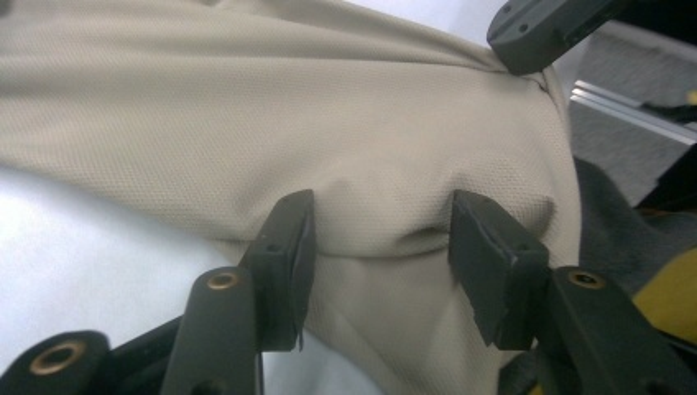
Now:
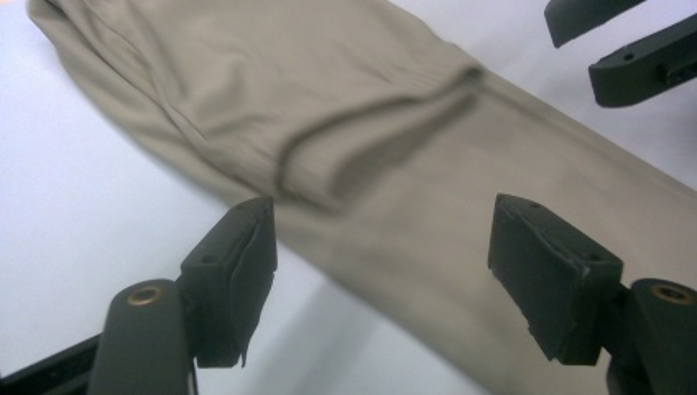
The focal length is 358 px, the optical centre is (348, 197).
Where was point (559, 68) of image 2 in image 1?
out of view
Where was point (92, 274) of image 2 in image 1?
out of view
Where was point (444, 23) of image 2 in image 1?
out of view
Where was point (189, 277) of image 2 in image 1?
on the gripper
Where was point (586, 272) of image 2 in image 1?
on the gripper
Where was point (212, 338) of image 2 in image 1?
on the gripper
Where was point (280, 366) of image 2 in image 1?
out of view
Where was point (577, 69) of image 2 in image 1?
out of view
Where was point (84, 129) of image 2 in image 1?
out of view
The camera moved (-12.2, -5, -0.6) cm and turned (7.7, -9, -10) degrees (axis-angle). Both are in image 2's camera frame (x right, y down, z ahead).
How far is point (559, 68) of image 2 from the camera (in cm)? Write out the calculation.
Same point in image 1: out of view, so can't triangulate
Depth by eye ≈ 22.4 cm
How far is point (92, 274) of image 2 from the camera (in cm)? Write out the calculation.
Same point in image 1: out of view, so can't triangulate
Depth by eye ≈ 14.2 cm
